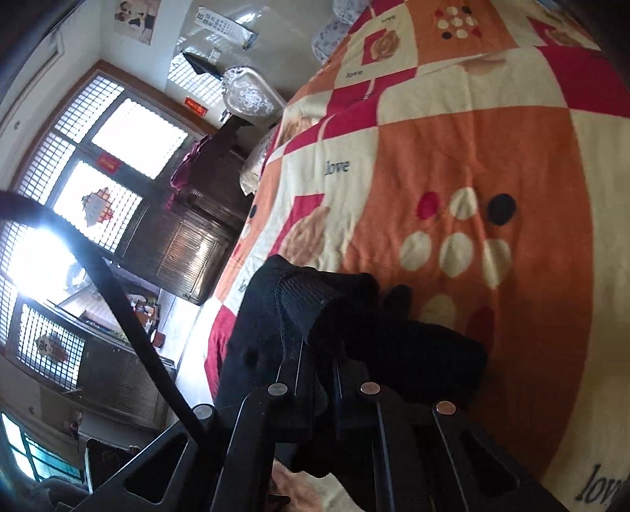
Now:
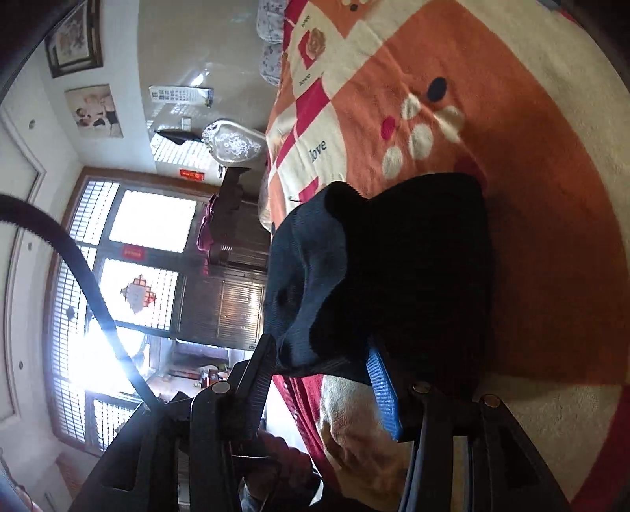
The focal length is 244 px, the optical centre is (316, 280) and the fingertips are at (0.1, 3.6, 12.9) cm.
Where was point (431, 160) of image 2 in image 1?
[456, 286]
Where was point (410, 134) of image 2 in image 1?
[449, 236]
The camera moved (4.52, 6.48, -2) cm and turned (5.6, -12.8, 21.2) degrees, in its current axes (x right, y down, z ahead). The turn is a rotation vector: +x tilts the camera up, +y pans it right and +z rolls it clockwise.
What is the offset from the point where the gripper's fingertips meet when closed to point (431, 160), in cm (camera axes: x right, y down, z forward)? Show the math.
Same point in image 1: (456, 286)
Lens distortion: noticeable, but triangulation still works here
Without the rotation = (456, 286) rotated by (-5.6, 12.8, -21.2) degrees = (534, 241)
Disparity in x = 534 - 431 = 103 px
Pixels from centre = 534 - 316 = 218 px
Depth = (focal length × move right - pixels from centre × move ahead) / disparity = (244 × 4.52 - 218 × (-2)) / 103 = (1102.88 - (-436)) / 103 = 1538.88 / 103 = 14.9 cm
Right of the camera ≈ 8.4 cm
Down from the camera ≈ -8.7 cm
Offset = (right, down, depth) - fingertips = (8.4, -8.7, 14.9) - (0.1, 3.6, 12.9) = (8.3, -12.3, 2.0) cm
Would closing now pinch that exact spot? no
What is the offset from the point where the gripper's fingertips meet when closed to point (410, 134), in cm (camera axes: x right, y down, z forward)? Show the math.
Same point in image 1: (449, 236)
Lens distortion: noticeable, but triangulation still works here
Without the rotation = (449, 236) rotated by (-5.6, 12.8, -21.2) degrees = (499, 194)
Disparity in x = 499 - 410 = 89 px
Pixels from centre = 499 - 316 = 183 px
Depth = (focal length × move right - pixels from centre × move ahead) / disparity = (244 × 4.52 - 183 × (-2)) / 89 = (1102.88 - (-366)) / 89 = 1468.88 / 89 = 16.5 cm
Right of the camera ≈ 7.8 cm
Down from the camera ≈ -12.2 cm
Offset = (right, down, depth) - fingertips = (7.8, -12.2, 16.5) - (0.1, 3.6, 12.9) = (7.7, -15.8, 3.6) cm
Would closing now pinch that exact spot? no
